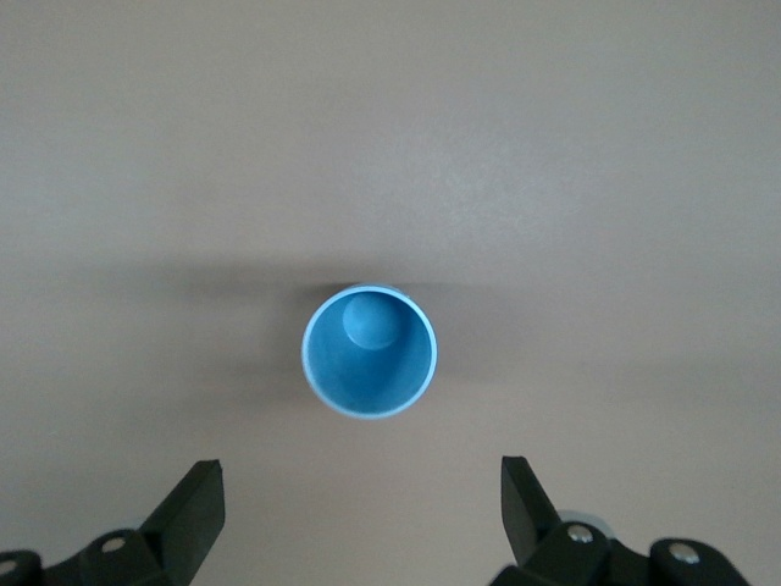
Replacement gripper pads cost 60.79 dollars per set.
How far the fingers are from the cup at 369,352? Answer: 208 mm.
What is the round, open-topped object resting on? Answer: A plain greyish surface
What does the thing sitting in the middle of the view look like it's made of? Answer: It seems to be made of smooth plastic.
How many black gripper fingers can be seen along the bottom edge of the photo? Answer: Two
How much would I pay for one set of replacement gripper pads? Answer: 60.79 dollars
